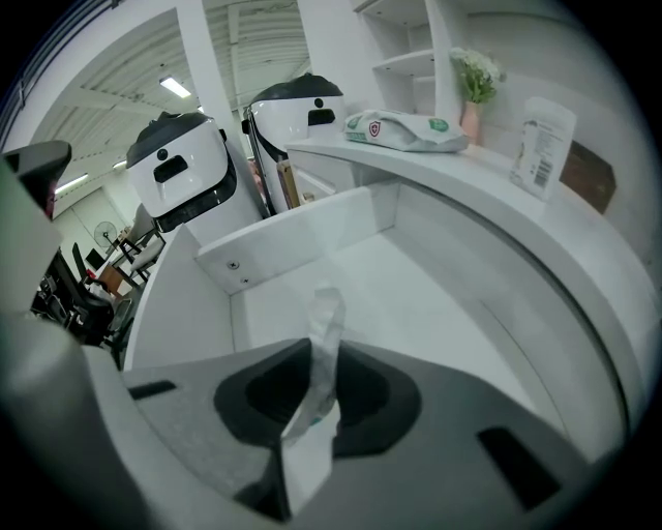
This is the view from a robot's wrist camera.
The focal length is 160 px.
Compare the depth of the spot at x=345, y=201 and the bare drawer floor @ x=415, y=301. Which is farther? The spot at x=345, y=201
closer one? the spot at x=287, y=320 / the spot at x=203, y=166 The spot at x=287, y=320
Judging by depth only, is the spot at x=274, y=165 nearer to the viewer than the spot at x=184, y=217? No
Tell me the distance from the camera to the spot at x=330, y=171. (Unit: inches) 10.0 inches
